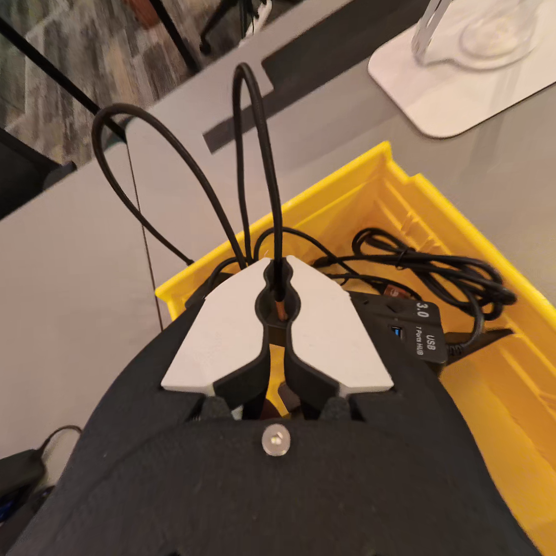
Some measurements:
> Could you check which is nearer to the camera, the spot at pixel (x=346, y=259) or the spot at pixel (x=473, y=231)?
The spot at pixel (x=473, y=231)
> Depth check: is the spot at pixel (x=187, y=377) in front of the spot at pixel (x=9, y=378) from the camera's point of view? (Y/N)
Y
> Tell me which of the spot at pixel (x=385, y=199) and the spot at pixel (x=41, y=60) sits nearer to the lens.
The spot at pixel (x=385, y=199)
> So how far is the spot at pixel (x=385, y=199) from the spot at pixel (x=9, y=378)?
About 60.2 centimeters
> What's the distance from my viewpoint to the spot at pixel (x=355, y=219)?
About 22.4 centimeters
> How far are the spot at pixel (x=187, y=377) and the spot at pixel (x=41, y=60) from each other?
About 171.6 centimeters
